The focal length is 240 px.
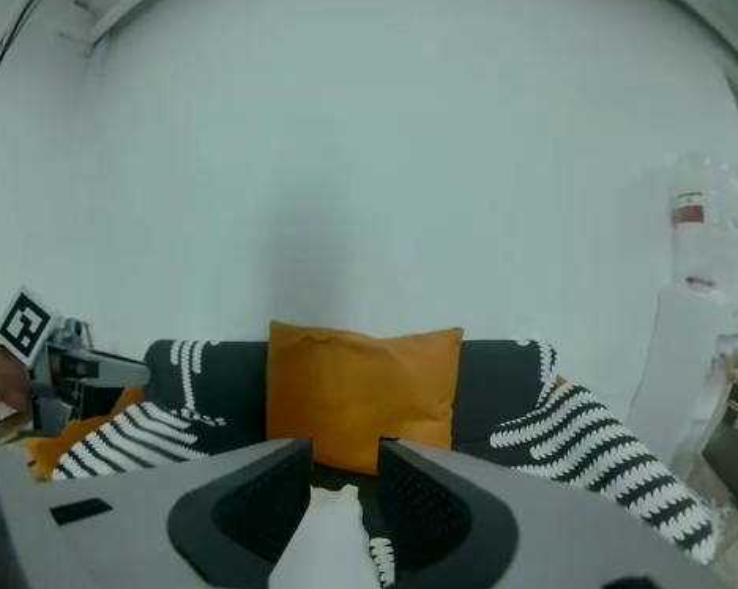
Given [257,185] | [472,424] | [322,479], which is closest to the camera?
[322,479]

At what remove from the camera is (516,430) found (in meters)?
0.568

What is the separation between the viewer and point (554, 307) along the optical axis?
0.650 meters

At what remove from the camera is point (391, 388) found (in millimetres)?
503

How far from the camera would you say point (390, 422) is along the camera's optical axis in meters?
0.490

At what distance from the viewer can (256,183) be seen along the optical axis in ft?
2.280

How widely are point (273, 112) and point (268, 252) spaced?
0.476 meters

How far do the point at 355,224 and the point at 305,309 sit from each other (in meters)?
0.309

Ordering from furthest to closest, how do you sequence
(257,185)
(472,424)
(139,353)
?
(139,353), (257,185), (472,424)

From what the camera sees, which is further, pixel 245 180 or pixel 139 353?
pixel 139 353

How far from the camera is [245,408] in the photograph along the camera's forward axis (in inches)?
27.51

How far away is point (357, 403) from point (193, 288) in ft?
2.493

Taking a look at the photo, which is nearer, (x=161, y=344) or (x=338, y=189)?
(x=338, y=189)

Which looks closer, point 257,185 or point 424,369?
point 424,369

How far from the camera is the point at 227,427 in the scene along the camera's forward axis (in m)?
0.668

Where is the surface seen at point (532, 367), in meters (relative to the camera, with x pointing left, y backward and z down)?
(-0.491, -0.617, 0.209)

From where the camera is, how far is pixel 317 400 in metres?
0.539

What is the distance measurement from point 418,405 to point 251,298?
24.68 inches

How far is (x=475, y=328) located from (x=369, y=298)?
0.335 metres

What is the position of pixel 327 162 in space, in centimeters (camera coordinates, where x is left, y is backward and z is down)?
(12.0, -66.3, -39.7)

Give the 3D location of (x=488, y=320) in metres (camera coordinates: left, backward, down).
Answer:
(-0.362, -0.682, 0.074)

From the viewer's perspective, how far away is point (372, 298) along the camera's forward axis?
0.712 m

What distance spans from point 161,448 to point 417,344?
2.779 feet
